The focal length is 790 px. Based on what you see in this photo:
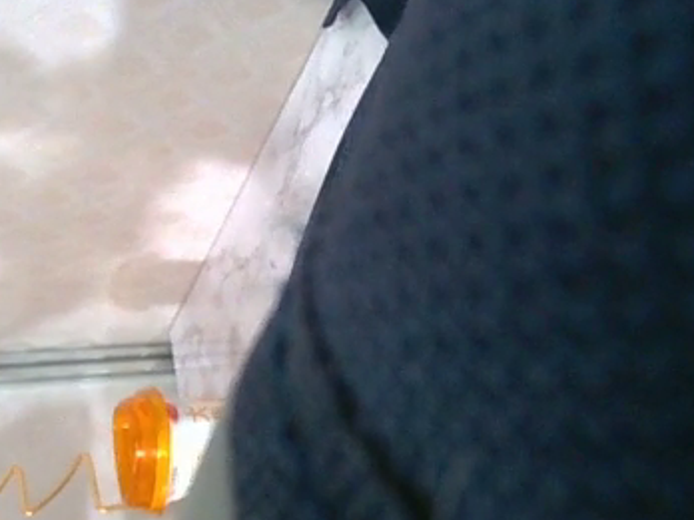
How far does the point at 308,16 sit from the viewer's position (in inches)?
20.54

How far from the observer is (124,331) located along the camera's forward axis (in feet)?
2.962

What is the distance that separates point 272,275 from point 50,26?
0.800 feet

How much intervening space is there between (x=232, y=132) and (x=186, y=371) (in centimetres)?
34.6

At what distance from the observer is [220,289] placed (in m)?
0.744

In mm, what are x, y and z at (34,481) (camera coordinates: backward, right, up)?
(-856, -346, -245)

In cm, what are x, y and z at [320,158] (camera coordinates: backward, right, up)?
(-54.0, -1.9, 6.9)

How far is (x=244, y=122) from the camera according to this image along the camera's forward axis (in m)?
0.604

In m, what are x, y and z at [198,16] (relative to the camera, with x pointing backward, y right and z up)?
(-0.498, -0.094, 0.154)

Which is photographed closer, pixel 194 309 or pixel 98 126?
pixel 98 126

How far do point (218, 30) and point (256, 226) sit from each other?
184 millimetres

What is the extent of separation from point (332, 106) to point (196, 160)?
16.0cm

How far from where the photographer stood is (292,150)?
583mm

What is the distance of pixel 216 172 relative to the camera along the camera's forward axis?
25.81 inches

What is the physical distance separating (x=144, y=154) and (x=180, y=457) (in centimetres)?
23.3

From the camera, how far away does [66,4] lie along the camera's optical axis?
1.513ft

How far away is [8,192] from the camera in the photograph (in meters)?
0.609

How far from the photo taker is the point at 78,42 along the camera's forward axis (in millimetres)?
490

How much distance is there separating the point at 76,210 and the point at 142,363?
346 millimetres
